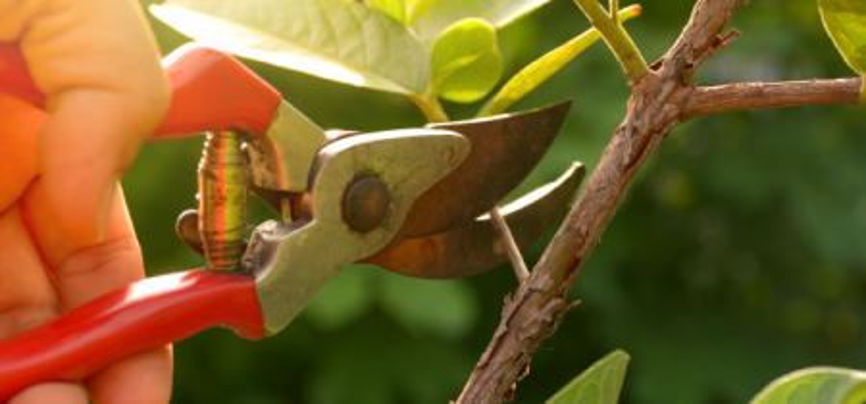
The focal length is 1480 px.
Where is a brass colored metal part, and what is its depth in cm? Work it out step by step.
Position in the image: (324, 218)
Edge pixels: (258, 295), (435, 129)
Span in the image = sqrt((435 - 258)^2 + (295 - 129)^2) = 243 px
Actual span: about 6.0 cm
Distance = focal length * actual span / span in the image = 1480 * 6.0 / 243 = 36.5 cm
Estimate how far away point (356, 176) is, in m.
0.371
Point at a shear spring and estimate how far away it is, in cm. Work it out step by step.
Position in the image: (222, 201)
Edge pixels: (222, 131), (224, 270)
Span in the image = sqrt((224 - 222)^2 + (270 - 131)^2) = 139 px
Actual span: about 3.3 cm
Distance = focal length * actual span / span in the image = 1480 * 3.3 / 139 = 35.1 cm
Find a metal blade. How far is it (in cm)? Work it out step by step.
Position in the image: (482, 235)
Edge pixels: (368, 262), (584, 176)
Span in the image = sqrt((584 - 368)^2 + (262 - 176)^2) = 232 px
Actual span: about 6.5 cm
Distance = focal length * actual span / span in the image = 1480 * 6.5 / 232 = 41.5 cm
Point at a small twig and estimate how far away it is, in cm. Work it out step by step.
Position in the image: (509, 245)
Edge pixels: (493, 206), (524, 279)
Span in the image = sqrt((524 - 493)^2 + (279 - 206)^2) = 79 px
Actual span: about 2.2 cm
Distance = focal length * actual span / span in the image = 1480 * 2.2 / 79 = 41.2 cm
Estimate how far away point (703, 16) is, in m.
0.385
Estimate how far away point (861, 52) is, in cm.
37.1
